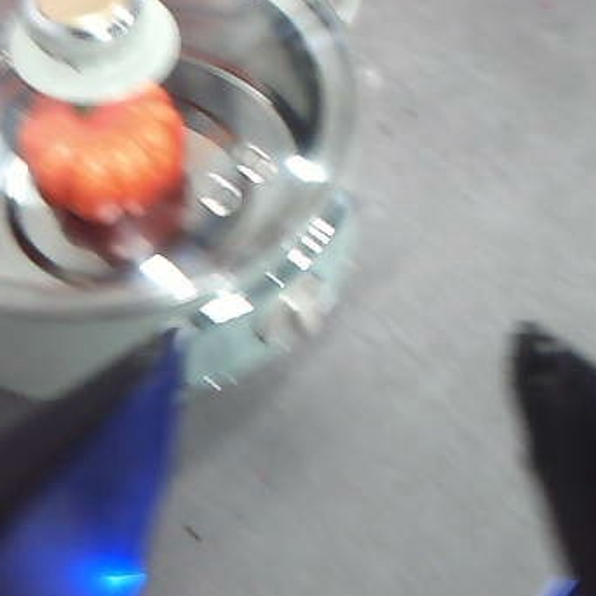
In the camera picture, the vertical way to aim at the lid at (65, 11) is up.
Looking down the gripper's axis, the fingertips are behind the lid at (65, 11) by 21.6 cm.
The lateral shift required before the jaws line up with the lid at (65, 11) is 11.6 cm to the left.
